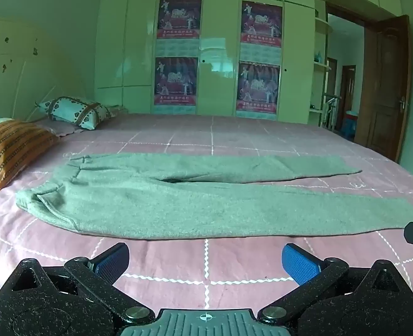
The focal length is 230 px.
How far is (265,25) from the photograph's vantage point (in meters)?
1.78

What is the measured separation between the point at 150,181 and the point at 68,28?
5.381 feet

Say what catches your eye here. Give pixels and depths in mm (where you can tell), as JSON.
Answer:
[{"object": "orange striped pillow", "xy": [4, 154]}, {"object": "grey pants", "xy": [157, 198], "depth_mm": 421}, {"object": "pink checked bedspread", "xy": [206, 273], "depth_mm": 249}]

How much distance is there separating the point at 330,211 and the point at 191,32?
1953 millimetres

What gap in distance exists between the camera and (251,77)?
1953 millimetres

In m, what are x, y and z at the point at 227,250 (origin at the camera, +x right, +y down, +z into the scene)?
(0.028, 0.106, 0.287)

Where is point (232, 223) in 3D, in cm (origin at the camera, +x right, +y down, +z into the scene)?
(4.0, 8.3, 34.2)

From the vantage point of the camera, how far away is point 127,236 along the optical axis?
30.3 cm

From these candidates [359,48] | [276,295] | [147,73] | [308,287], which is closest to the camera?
[308,287]

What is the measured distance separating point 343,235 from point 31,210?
0.53 m

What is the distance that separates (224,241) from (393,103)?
2.68 meters

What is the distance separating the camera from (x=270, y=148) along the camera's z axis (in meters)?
0.80

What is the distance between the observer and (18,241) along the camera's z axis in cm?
25.6

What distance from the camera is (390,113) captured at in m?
1.92

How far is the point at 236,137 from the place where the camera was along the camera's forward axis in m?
0.94

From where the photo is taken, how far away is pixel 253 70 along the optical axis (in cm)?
192.9

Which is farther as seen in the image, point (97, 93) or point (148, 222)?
point (97, 93)

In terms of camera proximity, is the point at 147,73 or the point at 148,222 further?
the point at 147,73
